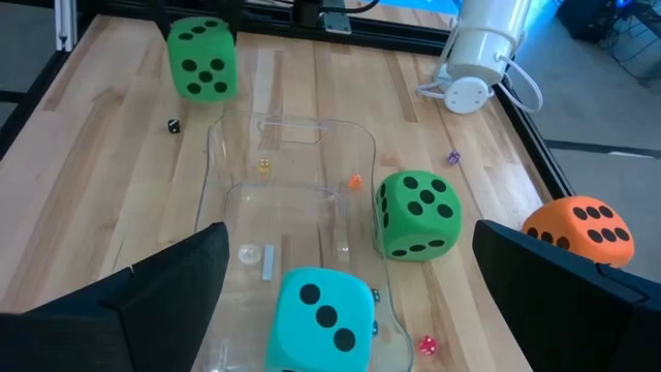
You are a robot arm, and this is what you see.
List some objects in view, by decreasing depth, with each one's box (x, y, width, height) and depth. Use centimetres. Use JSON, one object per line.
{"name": "small orange die", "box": [347, 174, 17, 15], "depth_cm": 45.0}
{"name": "small black die", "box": [167, 119, 14, 14], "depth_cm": 44.0}
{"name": "clear plastic tray", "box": [193, 112, 219, 260], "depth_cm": 42.4}
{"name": "green foam die", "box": [167, 17, 71, 85], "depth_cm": 40.4}
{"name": "green foam die", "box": [375, 171, 87, 90], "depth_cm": 34.3}
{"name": "small red die", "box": [418, 336, 20, 19], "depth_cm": 33.7}
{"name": "small blue die", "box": [264, 268, 111, 104], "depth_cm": 26.0}

